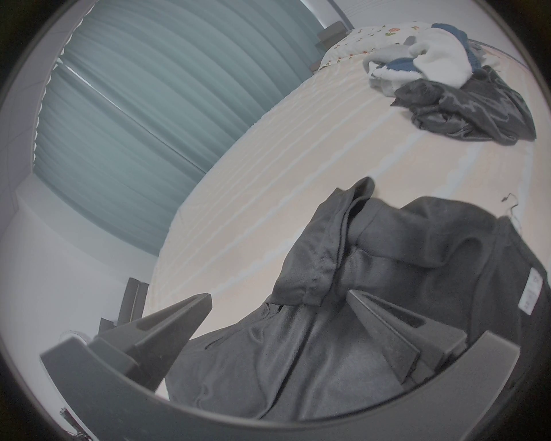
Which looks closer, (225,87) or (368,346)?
(368,346)

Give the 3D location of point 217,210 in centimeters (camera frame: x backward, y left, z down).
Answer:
(-44.1, 17.7, -3.0)

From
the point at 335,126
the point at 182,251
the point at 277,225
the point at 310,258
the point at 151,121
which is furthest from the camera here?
the point at 151,121

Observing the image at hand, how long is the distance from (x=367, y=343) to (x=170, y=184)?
1709 mm

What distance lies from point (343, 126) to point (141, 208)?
2.010 m

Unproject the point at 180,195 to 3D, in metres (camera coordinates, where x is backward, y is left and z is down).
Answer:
(-1.404, 0.994, -0.262)

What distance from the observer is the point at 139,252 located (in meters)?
1.695

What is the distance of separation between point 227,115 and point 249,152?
819 mm

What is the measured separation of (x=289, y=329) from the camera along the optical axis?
124 mm

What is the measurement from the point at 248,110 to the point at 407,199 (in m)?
1.320

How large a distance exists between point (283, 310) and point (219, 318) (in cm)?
13.2

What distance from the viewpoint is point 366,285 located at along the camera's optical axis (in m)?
0.101

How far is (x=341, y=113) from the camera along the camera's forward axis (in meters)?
0.273

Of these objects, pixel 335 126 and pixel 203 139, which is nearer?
pixel 335 126

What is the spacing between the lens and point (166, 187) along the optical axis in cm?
130.0

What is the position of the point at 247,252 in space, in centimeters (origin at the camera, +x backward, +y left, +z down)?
(-24.2, 4.6, 5.3)

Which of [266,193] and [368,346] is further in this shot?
[266,193]

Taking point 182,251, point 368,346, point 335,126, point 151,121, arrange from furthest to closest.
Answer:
point 151,121 > point 182,251 > point 335,126 > point 368,346

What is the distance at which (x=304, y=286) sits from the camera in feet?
0.428

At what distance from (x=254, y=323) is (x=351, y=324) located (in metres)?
0.107

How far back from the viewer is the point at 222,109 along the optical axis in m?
0.988

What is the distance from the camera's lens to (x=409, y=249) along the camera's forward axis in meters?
0.090

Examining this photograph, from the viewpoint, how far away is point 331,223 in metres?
0.142
